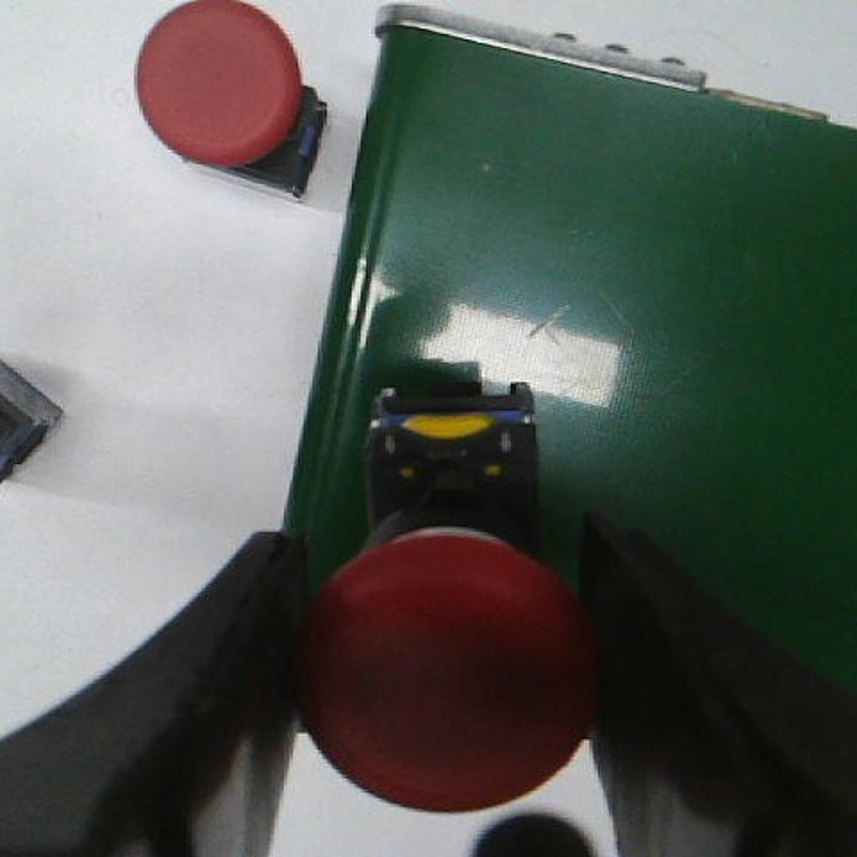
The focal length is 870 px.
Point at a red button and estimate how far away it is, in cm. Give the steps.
Location: (218, 72)
Edge pixels: (136, 83), (300, 83)
Size in pixels = 300 − 136 = 164 px
Physical size ≈ 3.8 cm
Depth = focal length × physical size ÷ size in pixels = 870 × 3.8 ÷ 164 = 20.2 cm
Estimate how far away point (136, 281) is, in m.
0.281
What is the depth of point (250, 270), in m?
0.282
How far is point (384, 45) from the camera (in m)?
0.216
